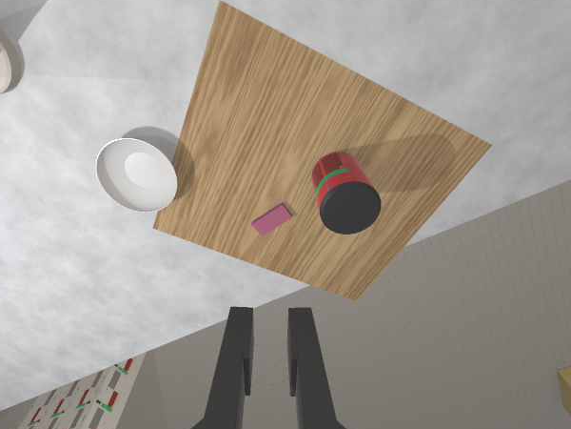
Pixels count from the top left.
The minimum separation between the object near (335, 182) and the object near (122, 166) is 19.7 cm.
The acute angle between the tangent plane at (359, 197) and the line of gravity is 90°.
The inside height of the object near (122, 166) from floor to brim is 2.7 cm.
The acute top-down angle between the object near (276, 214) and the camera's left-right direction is 35°.
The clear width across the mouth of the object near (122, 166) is 11.3 cm.
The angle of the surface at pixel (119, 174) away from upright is 60°.
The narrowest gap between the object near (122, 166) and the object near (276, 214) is 12.9 cm.
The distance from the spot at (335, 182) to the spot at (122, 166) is 31.6 cm.
